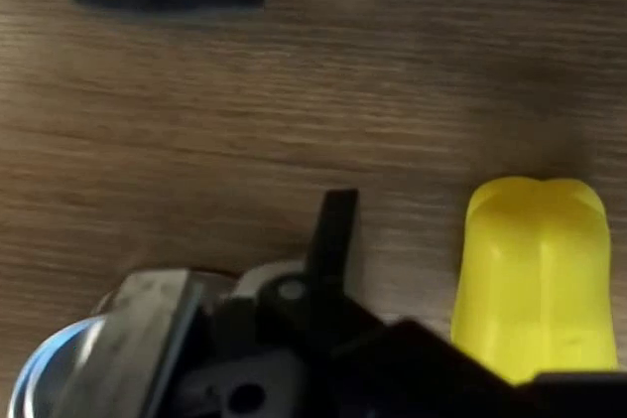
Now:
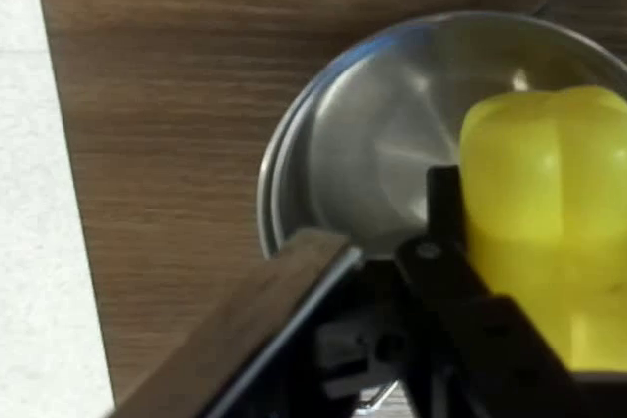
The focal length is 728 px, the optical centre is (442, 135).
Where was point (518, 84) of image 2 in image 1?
hidden
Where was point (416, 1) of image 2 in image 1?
[165, 257]
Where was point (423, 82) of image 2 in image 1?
hidden
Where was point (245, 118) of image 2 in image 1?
[34, 327]
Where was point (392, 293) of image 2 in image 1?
on the gripper
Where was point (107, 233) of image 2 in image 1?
out of view
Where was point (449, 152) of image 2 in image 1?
hidden
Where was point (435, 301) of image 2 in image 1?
on the gripper
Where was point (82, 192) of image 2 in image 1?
out of view
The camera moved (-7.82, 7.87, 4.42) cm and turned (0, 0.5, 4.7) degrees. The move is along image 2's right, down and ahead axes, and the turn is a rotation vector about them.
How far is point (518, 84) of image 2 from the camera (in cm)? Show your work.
Same point in image 1: hidden, so can't triangulate
Depth by eye ≈ 18.4 cm
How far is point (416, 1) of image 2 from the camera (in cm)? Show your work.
Same point in image 1: (165, 257)
Lens distortion: small
Without the rotation = (165, 257) rotated by (0, -0.5, -4.7) degrees = (169, 280)
Shift in y = 280 − 1 = 279 px
Pixels from centre = 280 − 135 = 145 px
Depth = (focal length × move down − pixels from centre × move ahead) ÷ shift = (728 × 7.87 − 145 × 4.42) ÷ 279 = (5729.36 − 640.9) ÷ 279 = 5088.46 ÷ 279 = 18.2 cm
